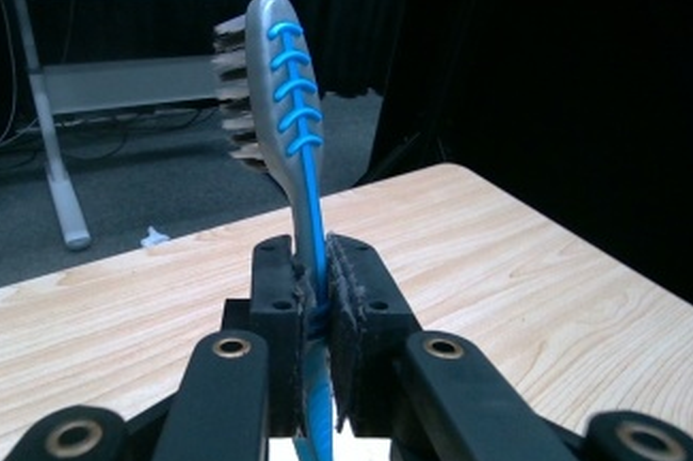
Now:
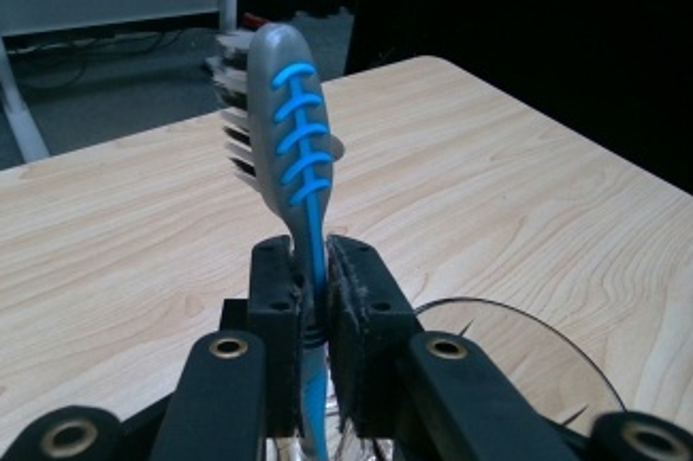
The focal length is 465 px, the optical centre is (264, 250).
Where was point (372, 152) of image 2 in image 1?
[391, 266]
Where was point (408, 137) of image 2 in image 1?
[427, 251]
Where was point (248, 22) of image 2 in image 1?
hidden
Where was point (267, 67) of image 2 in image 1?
moved
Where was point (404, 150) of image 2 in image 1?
[423, 265]
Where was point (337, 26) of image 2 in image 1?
[365, 106]
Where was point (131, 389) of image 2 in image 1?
out of view
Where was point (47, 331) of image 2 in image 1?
hidden
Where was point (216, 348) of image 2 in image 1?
on the gripper
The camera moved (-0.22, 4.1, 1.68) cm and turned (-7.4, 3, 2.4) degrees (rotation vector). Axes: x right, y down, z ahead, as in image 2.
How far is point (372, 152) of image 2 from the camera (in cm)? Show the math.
In image 1: (391, 266)
Lens distortion: small
Without the rotation = (391, 266) rotated by (7.4, -3, -2.4) degrees = (365, 201)
Disparity in y = 201 - 152 = 49 px
Pixels from centre = 201 - 250 = -49 px
Depth = (focal length * move down - pixels from centre * move ahead) / disparity = (465 * 4.1 - (-49) * 1.68) / 49 = (1906.5 - (-82.32)) / 49 = 1988.82 / 49 = 40.6 cm
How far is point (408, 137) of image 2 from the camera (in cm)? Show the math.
In image 1: (427, 251)
Lens distortion: small
Without the rotation = (427, 251) rotated by (7.4, -3, -2.4) degrees = (400, 185)
Disparity in y = 185 - 137 = 48 px
Pixels from centre = 185 - 250 = -65 px
Depth = (focal length * move down - pixels from centre * move ahead) / disparity = (465 * 4.1 - (-65) * 1.68) / 48 = (1906.5 - (-109.2)) / 48 = 2015.7 / 48 = 42.0 cm
